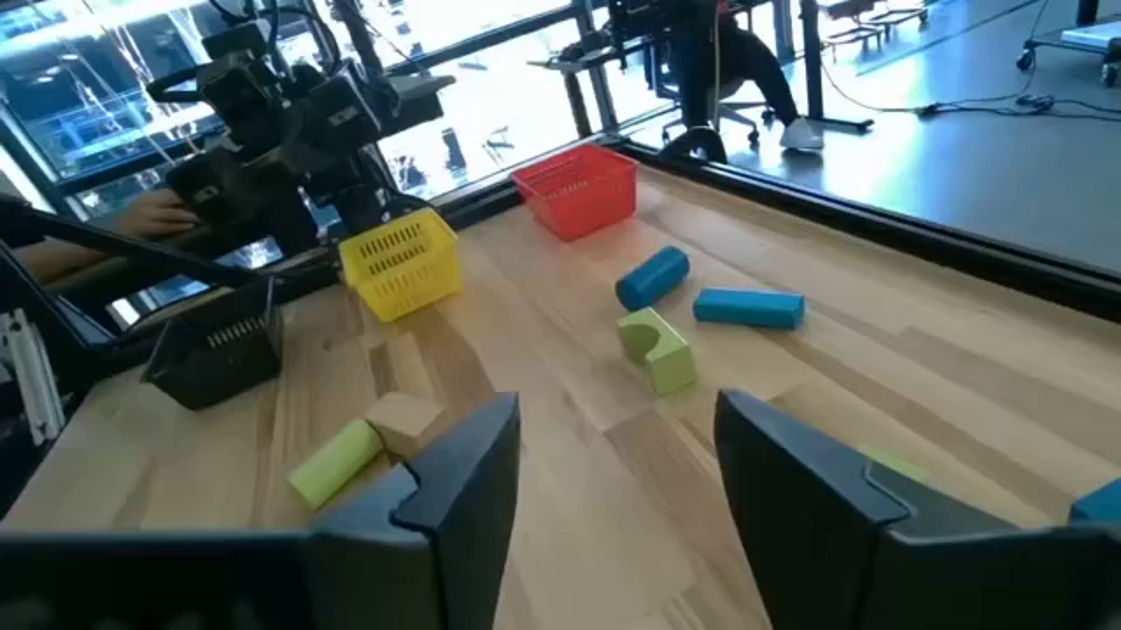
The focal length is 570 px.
Between the blue cylinder located at [659, 273] and the green block located at [655, 347], what's the distance?
Options: 4.4 inches | 2.7 inches
4.4 inches

The green block located at [655, 347] — real length?
Options: 10.1 inches | 2.5 inches | 5.1 inches | 1.3 inches
2.5 inches

